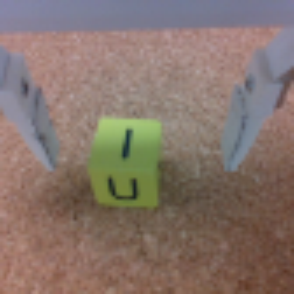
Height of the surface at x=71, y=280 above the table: 0 millimeters
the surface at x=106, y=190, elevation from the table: 17 millimeters
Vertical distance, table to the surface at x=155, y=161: 33 millimeters
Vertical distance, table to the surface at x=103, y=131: 35 millimeters
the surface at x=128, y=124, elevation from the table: 35 millimeters
